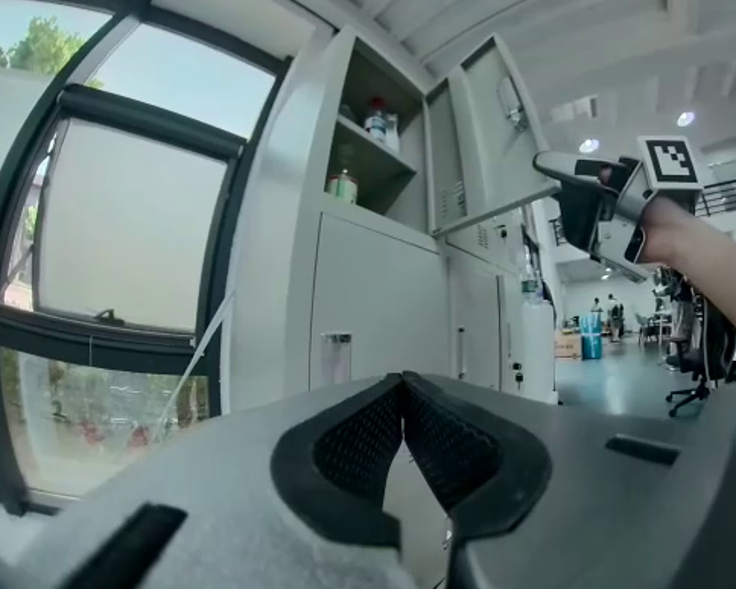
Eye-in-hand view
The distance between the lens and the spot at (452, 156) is 404 millimetres.
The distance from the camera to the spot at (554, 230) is 4243 millimetres.
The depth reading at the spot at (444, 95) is 428 millimetres.
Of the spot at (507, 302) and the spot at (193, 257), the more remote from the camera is the spot at (193, 257).
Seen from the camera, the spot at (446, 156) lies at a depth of 420 millimetres.
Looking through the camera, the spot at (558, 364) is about 3004 millimetres away.
